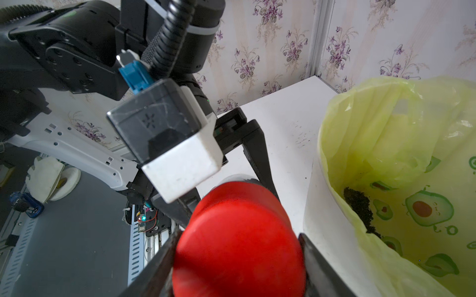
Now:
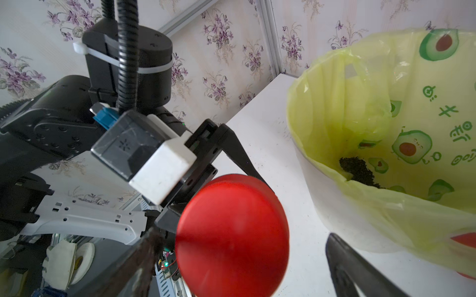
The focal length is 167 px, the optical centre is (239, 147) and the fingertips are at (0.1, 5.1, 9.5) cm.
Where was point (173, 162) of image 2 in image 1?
[201, 161]
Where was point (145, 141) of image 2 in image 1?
[176, 124]
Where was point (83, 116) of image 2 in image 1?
[103, 55]
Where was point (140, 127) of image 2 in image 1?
[174, 106]
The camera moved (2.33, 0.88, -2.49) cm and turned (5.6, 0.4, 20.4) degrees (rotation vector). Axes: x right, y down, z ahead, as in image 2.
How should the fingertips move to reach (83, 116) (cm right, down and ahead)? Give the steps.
In image 1: (103, 55)
Lens distortion: small
Corrected for the turn = (103, 55) rotated by (-5.6, -0.4, -20.4) degrees = (85, 125)
Disparity in y = 125 - 116 = 9 px, too small to triangulate
Depth ≈ 16.8 cm
Right of the camera ≈ -15.8 cm
Down from the camera ≈ -2.9 cm
Offset = (right, down, depth) - fingertips = (-15.8, -2.9, 16.8) - (0.1, 5.1, 9.5) = (-15.9, -8.0, 7.3) cm
Would the fingertips close on that exact spot? no
